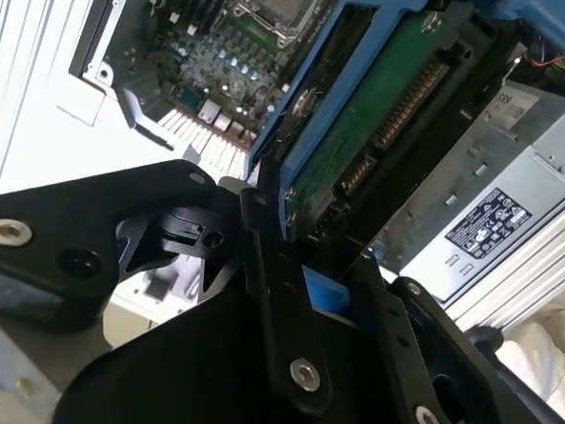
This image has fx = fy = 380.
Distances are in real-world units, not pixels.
**What distance separates the point at column 530, row 151 from the point at column 56, row 272? No need to be exact. Reply in plain English.**
As the crow flies, the point at column 530, row 151 to the point at column 56, row 272 is 36 cm.

**Seen from the camera, which is farther off, the point at column 56, row 272 or the point at column 135, row 249? Reply in plain English.**
Out of the point at column 56, row 272 and the point at column 135, row 249, the one further from the camera is the point at column 135, row 249.

**Which is further into the scene, the point at column 421, row 99 or the point at column 526, row 232? Reply in plain English.**
Of the pair the point at column 421, row 99 and the point at column 526, row 232, the one farther out is the point at column 526, row 232.

**Is it the case that the point at column 530, row 151 is closer to the camera than the point at column 20, row 205? Answer yes or no.**
No

**The point at column 526, row 232 and the point at column 135, row 249: distance? No need to be exact. Reply in plain English.**
The vector from the point at column 526, row 232 to the point at column 135, row 249 has a length of 37 cm.

**Tell me how far into the scene the point at column 70, row 184 sits, measured from the camera. No need to be exact. Reply in plain English.**
The distance between the lens and the point at column 70, row 184 is 8 cm.

